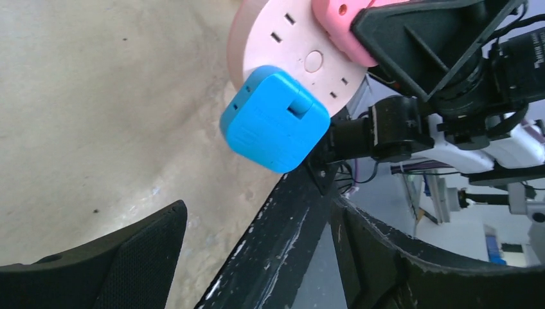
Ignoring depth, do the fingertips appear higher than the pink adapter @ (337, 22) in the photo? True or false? False.
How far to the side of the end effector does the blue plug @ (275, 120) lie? For the blue plug @ (275, 120): 0.7cm to the right.
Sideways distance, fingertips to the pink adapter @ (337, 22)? 4.2cm to the right.
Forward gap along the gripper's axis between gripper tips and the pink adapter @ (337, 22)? About 7.7cm, forward only.
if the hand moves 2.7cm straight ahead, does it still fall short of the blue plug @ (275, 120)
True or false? true
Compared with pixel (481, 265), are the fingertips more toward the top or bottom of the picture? The fingertips are nearer the top of the picture than pixel (481, 265).
